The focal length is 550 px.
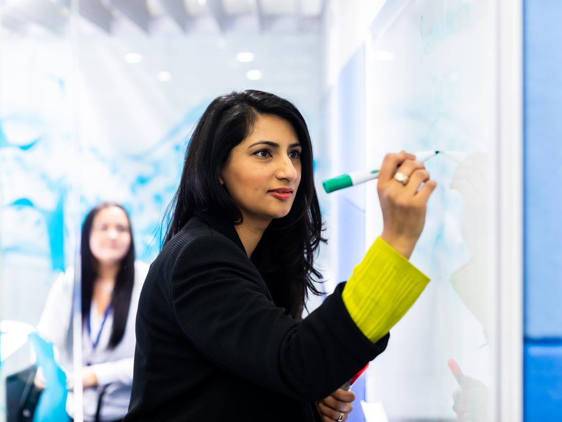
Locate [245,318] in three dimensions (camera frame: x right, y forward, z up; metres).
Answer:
(-0.04, 0.67, -0.13)

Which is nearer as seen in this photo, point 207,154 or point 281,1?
point 207,154

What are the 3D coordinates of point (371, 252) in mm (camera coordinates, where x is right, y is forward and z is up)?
(108, 648, -49)

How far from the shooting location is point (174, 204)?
1.10 meters

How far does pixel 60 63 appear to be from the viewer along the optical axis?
6.65 feet

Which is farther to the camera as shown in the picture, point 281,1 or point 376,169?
point 281,1

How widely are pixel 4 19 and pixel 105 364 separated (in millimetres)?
1441

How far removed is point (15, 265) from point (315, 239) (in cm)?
99

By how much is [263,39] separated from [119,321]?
147 centimetres

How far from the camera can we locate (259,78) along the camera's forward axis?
2614 millimetres

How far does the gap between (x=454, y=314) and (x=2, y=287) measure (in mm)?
1295

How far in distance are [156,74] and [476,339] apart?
2139 mm

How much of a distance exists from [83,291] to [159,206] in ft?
1.67

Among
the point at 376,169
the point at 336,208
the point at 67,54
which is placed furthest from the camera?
the point at 336,208

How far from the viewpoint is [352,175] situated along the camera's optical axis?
0.75 m

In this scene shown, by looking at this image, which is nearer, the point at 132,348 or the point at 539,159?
the point at 539,159

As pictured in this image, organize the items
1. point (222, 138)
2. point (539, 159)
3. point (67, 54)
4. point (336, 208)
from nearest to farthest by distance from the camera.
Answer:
1. point (539, 159)
2. point (222, 138)
3. point (67, 54)
4. point (336, 208)

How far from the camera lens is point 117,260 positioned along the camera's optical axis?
8.07 feet

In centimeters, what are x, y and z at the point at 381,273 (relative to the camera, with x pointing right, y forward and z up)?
(12, 64, -7)

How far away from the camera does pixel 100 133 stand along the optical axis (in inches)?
98.8

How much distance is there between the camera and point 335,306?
635 mm

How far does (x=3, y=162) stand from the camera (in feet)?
5.30

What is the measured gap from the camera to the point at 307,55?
2.68 metres
